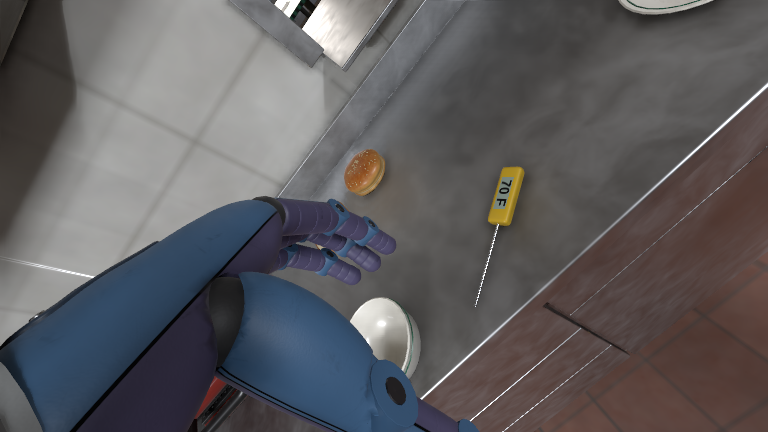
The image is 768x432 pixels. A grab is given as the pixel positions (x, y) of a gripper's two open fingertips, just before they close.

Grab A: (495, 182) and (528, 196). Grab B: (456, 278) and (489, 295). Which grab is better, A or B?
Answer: A

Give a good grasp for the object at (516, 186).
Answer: [[486, 212], [522, 221]]

